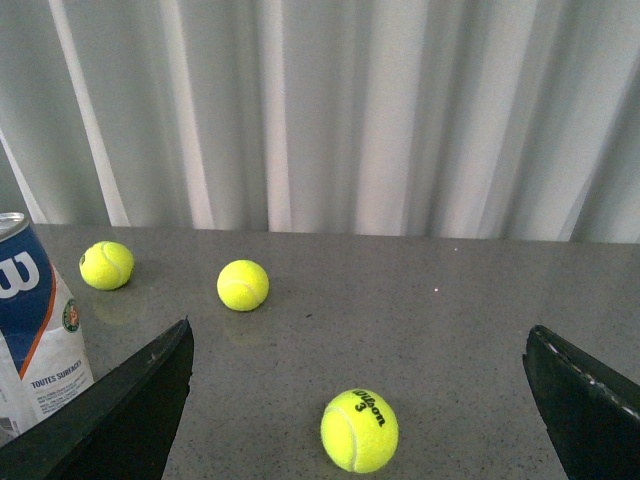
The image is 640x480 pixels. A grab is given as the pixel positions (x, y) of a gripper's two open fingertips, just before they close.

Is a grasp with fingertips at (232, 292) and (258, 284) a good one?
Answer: No

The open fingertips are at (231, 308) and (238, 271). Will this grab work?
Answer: Yes

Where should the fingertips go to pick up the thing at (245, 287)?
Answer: [[212, 284], [272, 291]]

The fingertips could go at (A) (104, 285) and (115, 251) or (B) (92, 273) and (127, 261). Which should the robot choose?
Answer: A

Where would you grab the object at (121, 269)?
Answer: [[80, 277], [137, 257]]

